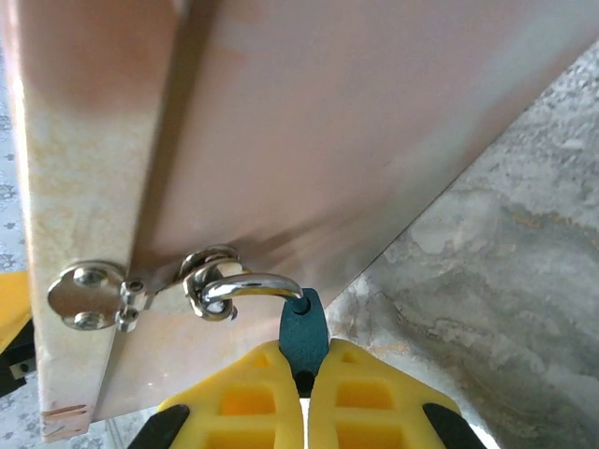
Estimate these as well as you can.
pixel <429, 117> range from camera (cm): 6.9
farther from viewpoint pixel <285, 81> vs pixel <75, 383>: pixel <75, 383>
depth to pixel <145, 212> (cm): 6.4
